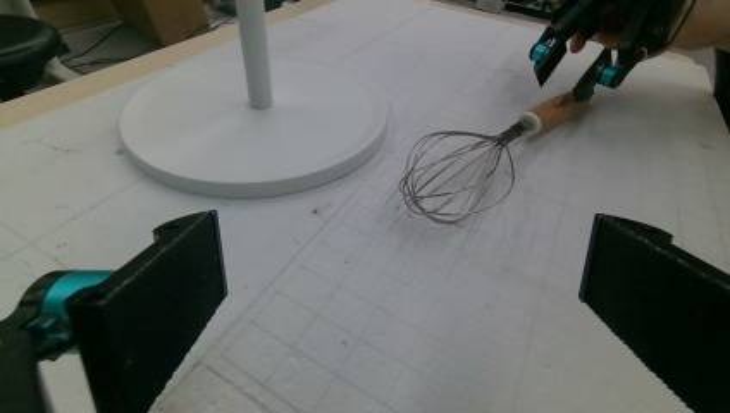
The direct distance between the surface at 183,76 and the surface at 336,241 works out to 23.3 cm.
The surface at 35,174 is at a depth of 23.9 cm.
The image puts the surface at 553,229 at a depth of 23.4 cm.
In terms of distance to the camera, between the surface at 639,155 and the surface at 336,241 the larger belongs to the surface at 639,155.
The distance from the camera to the surface at 346,382 comes out to 15.5 cm.
The distance between the lens and the surface at 632,98 is 38.8 cm.
Relative to the camera, the surface at 183,76 sits at a depth of 33.3 cm.
